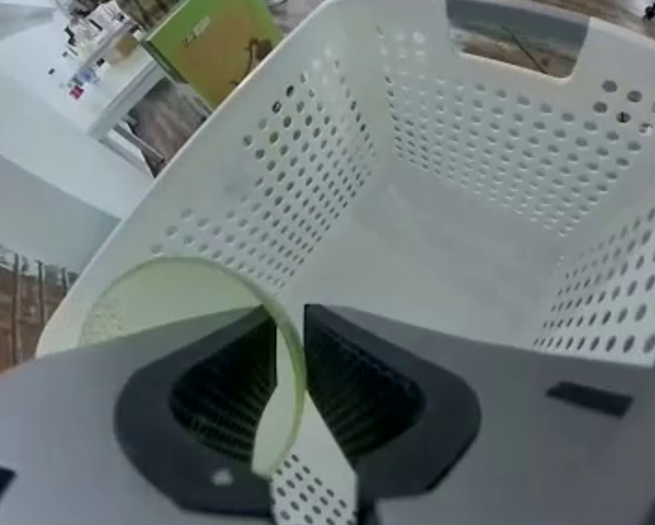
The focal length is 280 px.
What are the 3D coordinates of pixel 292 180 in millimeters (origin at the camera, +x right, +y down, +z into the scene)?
(-28, -65, 216)

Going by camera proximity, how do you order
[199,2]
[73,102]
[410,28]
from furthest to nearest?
1. [73,102]
2. [199,2]
3. [410,28]

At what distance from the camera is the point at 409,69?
171 mm

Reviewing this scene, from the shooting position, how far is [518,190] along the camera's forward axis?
0.218 metres

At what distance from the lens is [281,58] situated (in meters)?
0.144

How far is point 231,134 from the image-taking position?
0.152 metres

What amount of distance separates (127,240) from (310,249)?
0.188 metres

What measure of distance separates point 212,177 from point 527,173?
236 mm

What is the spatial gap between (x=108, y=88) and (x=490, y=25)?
1368mm

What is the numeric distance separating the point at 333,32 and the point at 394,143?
14.3cm

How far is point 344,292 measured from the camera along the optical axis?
0.979ft

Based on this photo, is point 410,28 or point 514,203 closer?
point 410,28

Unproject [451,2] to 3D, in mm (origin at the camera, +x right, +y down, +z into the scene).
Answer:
(78, -139, 108)

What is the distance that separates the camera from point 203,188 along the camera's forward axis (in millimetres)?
162

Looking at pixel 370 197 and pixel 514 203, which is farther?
pixel 370 197

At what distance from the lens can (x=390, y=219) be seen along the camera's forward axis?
0.983 feet

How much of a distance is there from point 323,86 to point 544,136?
0.163 metres

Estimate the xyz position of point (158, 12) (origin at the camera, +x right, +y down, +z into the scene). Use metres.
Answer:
(-0.819, -1.169, 0.830)

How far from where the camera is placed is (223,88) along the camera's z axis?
0.902ft

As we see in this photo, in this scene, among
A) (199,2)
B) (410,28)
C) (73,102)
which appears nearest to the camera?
(410,28)

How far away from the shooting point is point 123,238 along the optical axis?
14.4cm

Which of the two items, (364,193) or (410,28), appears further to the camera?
(364,193)

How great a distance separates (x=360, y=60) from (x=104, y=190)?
68.5cm
